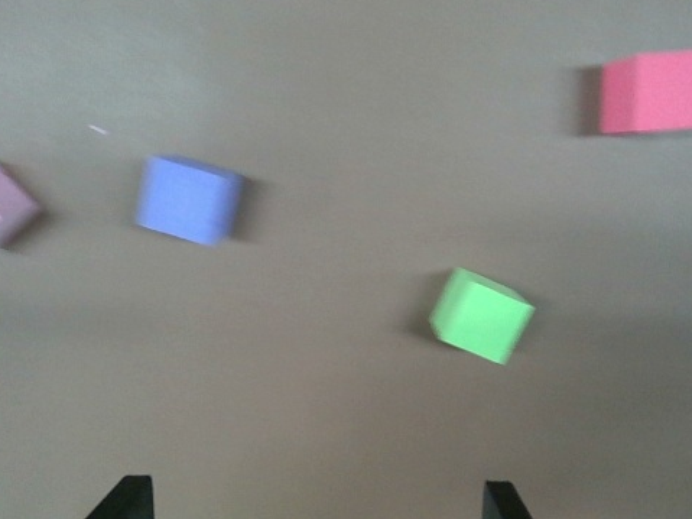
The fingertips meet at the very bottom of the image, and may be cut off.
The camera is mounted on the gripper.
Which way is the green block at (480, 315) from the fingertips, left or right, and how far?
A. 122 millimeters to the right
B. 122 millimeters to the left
A
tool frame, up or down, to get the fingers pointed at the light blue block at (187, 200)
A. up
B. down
A
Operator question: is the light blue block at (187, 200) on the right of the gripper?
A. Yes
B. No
B
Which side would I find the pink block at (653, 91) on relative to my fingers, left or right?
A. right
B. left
A
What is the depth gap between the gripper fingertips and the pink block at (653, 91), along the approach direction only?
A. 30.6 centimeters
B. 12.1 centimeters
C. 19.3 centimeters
A
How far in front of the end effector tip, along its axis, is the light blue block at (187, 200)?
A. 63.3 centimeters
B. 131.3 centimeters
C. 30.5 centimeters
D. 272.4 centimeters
C
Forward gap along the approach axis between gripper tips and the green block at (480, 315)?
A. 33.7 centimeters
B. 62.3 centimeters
A
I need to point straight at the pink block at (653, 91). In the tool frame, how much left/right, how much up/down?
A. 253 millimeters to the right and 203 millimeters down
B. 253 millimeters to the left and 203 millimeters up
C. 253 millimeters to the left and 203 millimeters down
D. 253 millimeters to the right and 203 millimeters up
D
